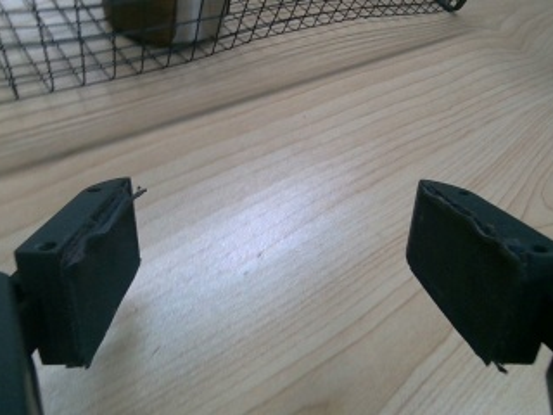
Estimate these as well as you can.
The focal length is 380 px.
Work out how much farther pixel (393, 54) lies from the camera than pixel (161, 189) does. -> about 10.9 centimetres
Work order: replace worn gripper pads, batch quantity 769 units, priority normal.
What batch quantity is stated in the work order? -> The stated batch quantity is 769 units.
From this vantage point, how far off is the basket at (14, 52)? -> about 16.2 centimetres
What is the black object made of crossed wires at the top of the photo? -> It is a wire mesh basket.
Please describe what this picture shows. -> The picture shows two dark gripper fingers held apart above a light wood-grain surface, with part of a black wire mesh container and its contents visible at the top.
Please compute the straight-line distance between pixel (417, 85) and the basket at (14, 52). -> about 22.4 centimetres
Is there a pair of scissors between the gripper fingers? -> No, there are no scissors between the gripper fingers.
